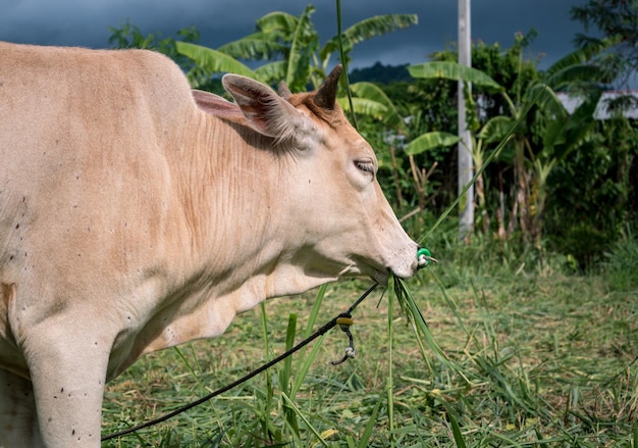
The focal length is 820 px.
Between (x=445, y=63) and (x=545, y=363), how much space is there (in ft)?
21.7

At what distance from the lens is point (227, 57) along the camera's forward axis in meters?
11.5

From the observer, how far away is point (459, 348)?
5.92 metres

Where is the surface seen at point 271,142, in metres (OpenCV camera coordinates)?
(-0.17, -0.30, 3.00)

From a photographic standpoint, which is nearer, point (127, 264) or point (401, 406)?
point (127, 264)

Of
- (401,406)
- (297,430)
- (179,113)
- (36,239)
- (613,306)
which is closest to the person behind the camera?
(36,239)

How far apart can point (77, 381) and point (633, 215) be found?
11439mm

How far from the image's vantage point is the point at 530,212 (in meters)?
11.7

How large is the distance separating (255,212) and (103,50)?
0.77 m

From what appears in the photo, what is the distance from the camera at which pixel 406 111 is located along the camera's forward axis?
14.2 m

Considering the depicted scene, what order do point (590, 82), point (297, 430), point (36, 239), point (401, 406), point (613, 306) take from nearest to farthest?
point (36, 239)
point (297, 430)
point (401, 406)
point (613, 306)
point (590, 82)

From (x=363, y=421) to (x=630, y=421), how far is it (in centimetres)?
130

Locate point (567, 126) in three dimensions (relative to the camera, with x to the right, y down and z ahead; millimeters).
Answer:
(3277, -1292, 10805)

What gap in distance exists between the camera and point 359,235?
3.14 m

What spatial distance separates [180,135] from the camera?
280 centimetres

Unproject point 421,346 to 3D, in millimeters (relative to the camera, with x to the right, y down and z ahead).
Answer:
(412, 492, 3295)

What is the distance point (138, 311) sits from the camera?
2.56 meters

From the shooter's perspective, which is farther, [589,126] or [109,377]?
[589,126]

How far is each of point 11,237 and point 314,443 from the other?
1746mm

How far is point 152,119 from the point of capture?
2.69m

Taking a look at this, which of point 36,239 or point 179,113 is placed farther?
point 179,113

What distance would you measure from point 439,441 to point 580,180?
9.30 m

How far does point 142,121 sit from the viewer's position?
8.66 feet
